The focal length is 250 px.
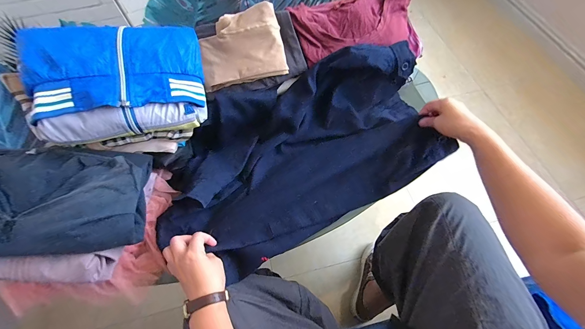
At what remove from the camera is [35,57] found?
396 millimetres

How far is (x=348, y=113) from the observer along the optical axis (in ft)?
1.961

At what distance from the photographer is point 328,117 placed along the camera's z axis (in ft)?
1.948

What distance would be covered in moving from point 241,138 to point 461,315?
0.525 meters

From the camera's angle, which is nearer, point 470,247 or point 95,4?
point 470,247

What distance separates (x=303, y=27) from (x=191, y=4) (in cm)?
54.2

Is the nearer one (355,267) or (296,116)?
(296,116)

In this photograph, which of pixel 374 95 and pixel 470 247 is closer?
pixel 470 247

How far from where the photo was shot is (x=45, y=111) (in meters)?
0.388

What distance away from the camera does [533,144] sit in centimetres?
116.8

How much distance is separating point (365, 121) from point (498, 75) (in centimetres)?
135.0

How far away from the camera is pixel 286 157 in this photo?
0.580 meters

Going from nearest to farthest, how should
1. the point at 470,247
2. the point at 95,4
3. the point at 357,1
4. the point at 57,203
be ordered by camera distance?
the point at 57,203, the point at 470,247, the point at 357,1, the point at 95,4

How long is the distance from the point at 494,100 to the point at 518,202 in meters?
1.158

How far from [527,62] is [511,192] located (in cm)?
140.7

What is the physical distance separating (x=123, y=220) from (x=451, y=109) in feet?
2.021

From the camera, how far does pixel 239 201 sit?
52.8cm

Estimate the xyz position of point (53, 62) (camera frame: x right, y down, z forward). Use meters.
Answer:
(-0.385, -0.165, 0.401)

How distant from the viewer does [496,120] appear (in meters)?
1.229

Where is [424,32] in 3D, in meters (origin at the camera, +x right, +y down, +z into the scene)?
(0.789, -0.789, 1.485)

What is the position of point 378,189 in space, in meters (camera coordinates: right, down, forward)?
(0.185, 0.054, 0.537)

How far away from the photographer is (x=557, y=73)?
127.2cm

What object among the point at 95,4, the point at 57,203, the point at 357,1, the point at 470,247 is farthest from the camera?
the point at 95,4
